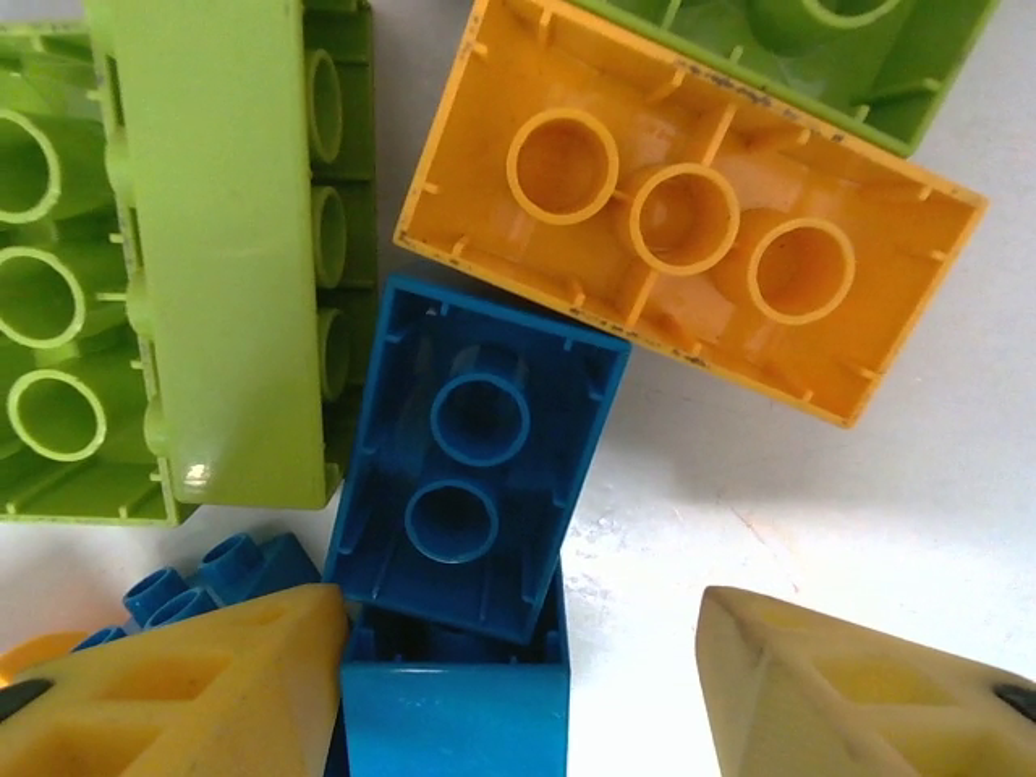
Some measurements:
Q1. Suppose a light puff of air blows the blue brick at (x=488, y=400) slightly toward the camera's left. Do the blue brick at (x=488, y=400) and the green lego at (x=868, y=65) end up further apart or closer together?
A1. Further apart

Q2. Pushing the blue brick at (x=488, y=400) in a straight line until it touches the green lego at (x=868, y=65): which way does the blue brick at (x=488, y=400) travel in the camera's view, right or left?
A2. Right

